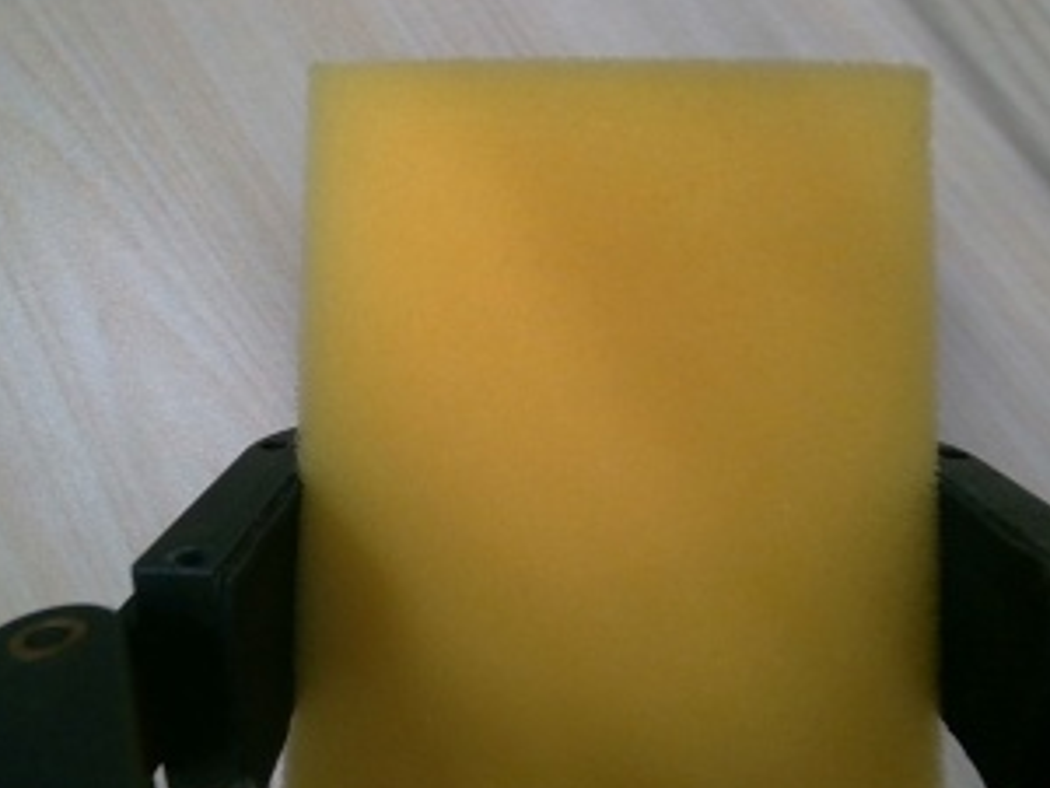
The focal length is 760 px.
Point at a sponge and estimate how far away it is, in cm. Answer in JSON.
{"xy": [621, 583], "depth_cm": 7.7}
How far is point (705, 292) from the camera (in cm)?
7.7
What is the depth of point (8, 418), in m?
0.136
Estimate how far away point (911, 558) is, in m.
0.081
